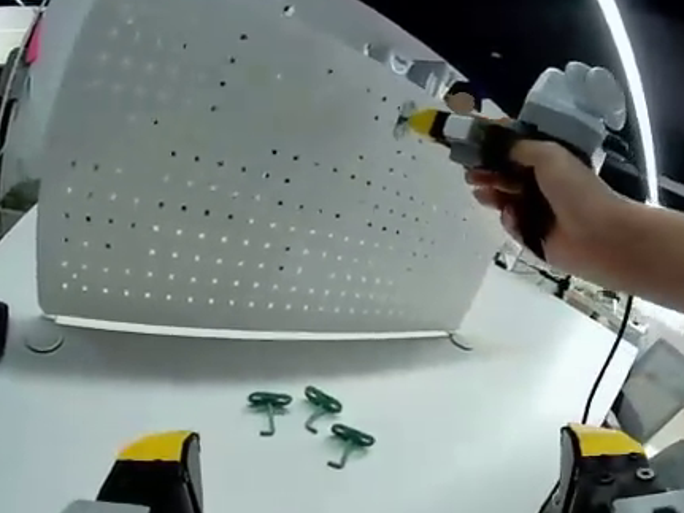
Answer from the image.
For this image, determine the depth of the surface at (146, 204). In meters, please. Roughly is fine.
I'd say 0.29m.
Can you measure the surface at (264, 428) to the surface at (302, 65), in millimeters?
~359mm
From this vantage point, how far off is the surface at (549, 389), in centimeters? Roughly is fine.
That's 53cm.
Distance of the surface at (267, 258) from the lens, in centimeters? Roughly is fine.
39cm from the camera.
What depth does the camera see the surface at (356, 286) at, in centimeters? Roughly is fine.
It's about 47cm away.
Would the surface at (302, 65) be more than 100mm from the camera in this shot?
Yes.
